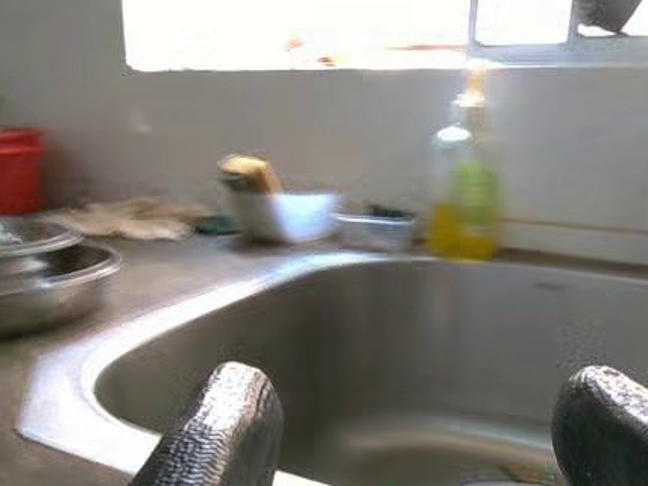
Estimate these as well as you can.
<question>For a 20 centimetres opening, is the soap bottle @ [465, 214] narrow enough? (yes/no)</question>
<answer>Yes</answer>
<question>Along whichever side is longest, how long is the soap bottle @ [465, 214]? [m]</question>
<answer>0.162 metres</answer>
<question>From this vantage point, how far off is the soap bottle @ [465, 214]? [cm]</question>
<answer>61.0 centimetres</answer>
